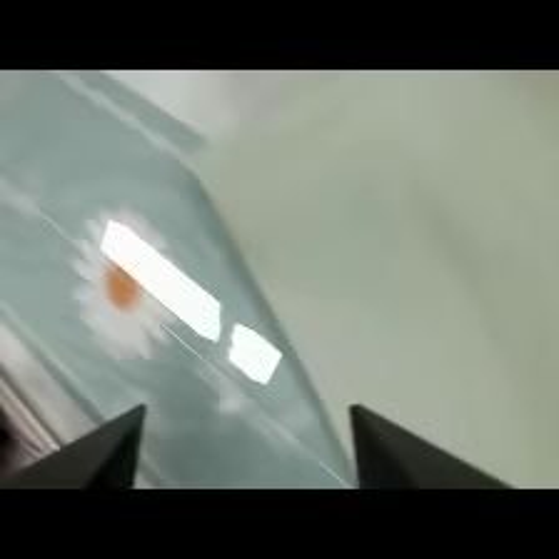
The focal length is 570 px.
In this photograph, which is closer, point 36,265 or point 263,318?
point 263,318

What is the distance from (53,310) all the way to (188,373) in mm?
177

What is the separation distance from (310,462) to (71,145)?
1.033 feet

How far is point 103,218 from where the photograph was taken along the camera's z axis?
1.520ft

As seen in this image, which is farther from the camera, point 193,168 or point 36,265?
point 36,265

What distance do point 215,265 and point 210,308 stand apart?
3.2 centimetres

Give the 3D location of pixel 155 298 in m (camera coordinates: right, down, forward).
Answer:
(-0.067, -0.010, 0.442)

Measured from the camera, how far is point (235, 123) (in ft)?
1.180

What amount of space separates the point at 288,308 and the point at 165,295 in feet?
0.368

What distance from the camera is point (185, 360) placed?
43.4cm

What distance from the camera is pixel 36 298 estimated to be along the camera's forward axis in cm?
55.4

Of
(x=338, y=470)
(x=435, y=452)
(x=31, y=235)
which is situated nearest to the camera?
(x=435, y=452)

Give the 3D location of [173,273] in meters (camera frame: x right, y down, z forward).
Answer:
(-0.051, -0.028, 0.424)

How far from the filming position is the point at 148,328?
454mm

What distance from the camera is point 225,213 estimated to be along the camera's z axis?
38.1 centimetres

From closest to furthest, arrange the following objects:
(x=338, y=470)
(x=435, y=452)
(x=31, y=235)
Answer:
(x=435, y=452) → (x=338, y=470) → (x=31, y=235)

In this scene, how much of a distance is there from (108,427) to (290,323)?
208mm

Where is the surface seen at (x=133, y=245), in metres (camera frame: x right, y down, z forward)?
(-0.085, -0.051, 0.446)

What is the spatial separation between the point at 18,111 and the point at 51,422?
0.980 feet

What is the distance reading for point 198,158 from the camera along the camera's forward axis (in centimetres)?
38.6

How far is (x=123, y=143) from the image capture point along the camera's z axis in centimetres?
42.9

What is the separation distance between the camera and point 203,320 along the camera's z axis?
41.6cm
